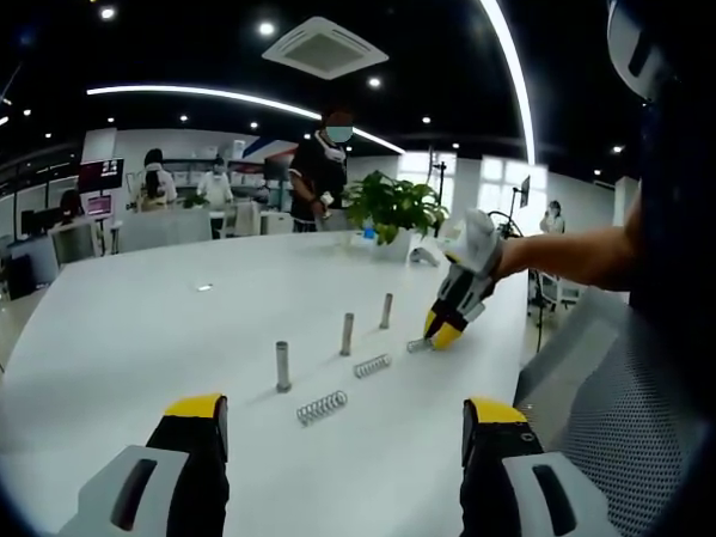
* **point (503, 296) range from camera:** 65.4 cm
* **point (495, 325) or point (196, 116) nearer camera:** point (495, 325)
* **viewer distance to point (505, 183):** 419.4 cm
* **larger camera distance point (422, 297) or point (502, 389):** point (422, 297)
